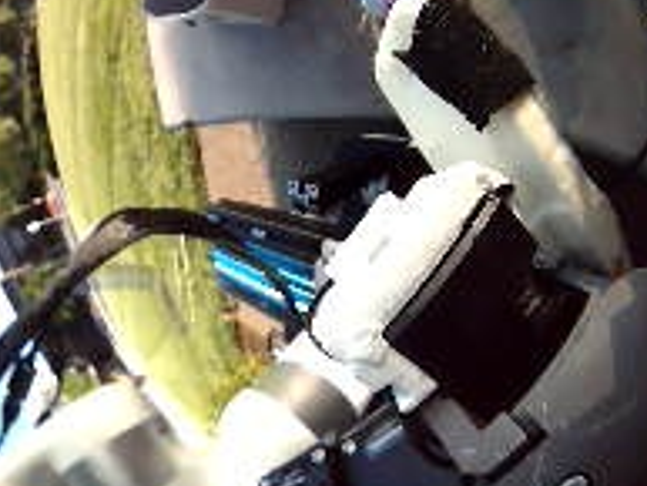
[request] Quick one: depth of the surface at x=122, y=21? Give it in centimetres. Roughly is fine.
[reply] Looks like 126 centimetres.
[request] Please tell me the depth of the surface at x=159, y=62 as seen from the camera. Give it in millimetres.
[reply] 558 millimetres from the camera.
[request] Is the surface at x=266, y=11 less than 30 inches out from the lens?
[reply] Yes.
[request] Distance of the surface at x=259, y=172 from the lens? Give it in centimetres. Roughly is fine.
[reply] I'd estimate 128 centimetres.
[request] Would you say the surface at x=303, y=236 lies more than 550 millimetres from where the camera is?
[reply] No.
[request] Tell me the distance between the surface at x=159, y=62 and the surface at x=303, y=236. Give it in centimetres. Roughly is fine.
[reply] The distance is about 74 centimetres.
